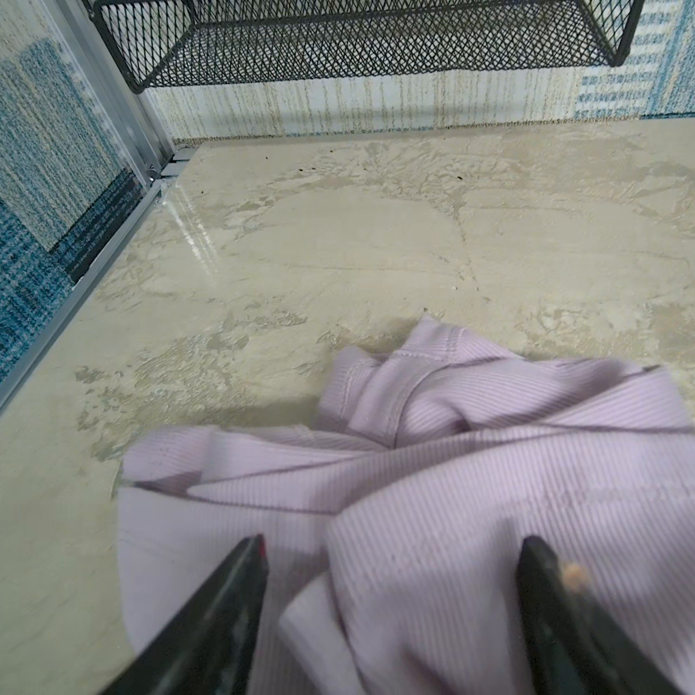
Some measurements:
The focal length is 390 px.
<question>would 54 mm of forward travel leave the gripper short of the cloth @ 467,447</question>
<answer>No.</answer>
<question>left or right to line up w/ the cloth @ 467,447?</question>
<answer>right</answer>
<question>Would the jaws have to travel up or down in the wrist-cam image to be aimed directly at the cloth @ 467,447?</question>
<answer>up</answer>
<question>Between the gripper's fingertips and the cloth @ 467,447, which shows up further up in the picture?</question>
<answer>The cloth @ 467,447.</answer>
